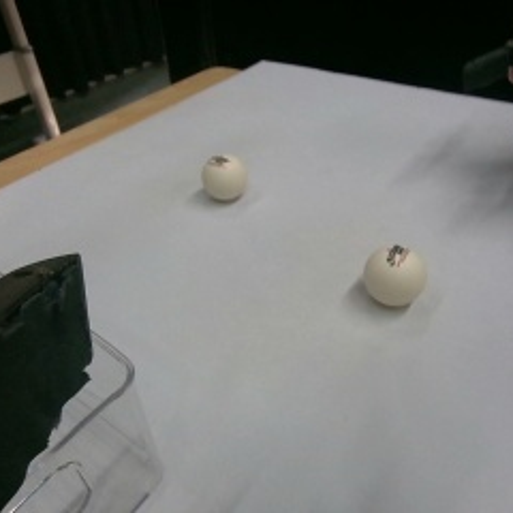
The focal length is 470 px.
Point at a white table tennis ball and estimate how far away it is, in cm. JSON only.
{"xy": [394, 276], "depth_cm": 28.8}
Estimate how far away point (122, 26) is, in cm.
190.3
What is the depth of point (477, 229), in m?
0.374
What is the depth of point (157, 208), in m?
0.410
